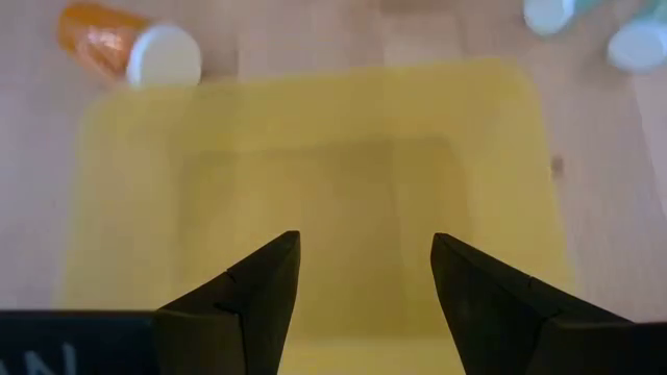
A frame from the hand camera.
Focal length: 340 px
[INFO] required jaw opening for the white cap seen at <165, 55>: 40 millimeters
